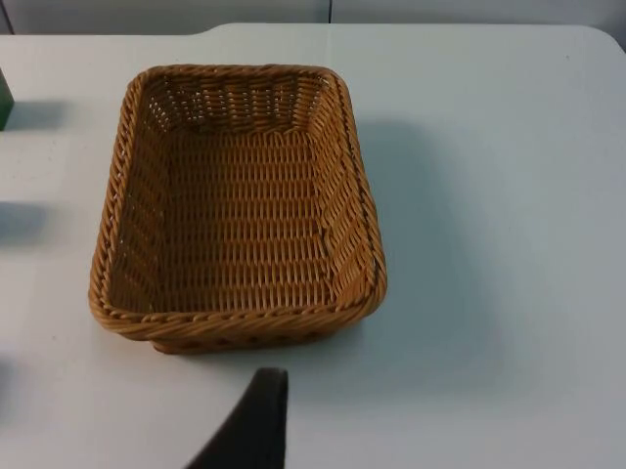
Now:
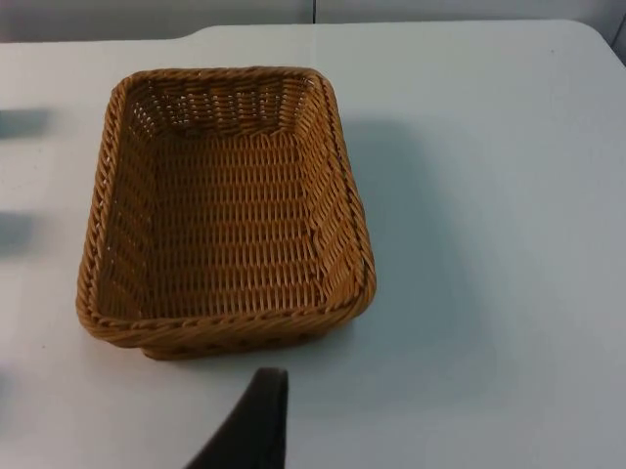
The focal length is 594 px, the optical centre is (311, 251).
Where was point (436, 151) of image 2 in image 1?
[449, 154]
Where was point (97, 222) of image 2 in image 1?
[111, 215]
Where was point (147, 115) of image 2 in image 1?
[162, 110]
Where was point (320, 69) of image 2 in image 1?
[335, 69]
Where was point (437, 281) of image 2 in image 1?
[447, 284]
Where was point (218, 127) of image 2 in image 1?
[232, 124]
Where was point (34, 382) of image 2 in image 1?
[44, 372]
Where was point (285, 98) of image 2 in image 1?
[299, 96]
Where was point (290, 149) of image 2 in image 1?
[303, 148]
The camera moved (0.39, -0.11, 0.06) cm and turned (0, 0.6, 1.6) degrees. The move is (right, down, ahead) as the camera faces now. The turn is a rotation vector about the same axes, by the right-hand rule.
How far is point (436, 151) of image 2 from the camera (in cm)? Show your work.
Match in image 1: (449, 154)
Lens distortion: small
Without the rotation = (449, 154) rotated by (0, -0.6, -1.6) degrees = (440, 151)
Disparity in x = 440 - 436 = 4 px, too small to triangulate
Depth by eye ≈ 59.5 cm
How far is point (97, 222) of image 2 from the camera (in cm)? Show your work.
Match in image 1: (111, 215)
Lens distortion: small
Without the rotation = (111, 215) rotated by (0, -0.6, -1.6) degrees = (103, 221)
Disparity in x = 103 - 97 = 6 px, too small to triangulate
Depth by eye ≈ 42.3 cm
